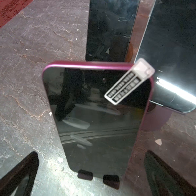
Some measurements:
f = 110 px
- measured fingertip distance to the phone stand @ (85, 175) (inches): 2.9
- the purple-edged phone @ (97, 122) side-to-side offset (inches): 0.3 to the right
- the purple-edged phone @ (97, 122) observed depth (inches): 3.4
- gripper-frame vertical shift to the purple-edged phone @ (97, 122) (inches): 1.2 up
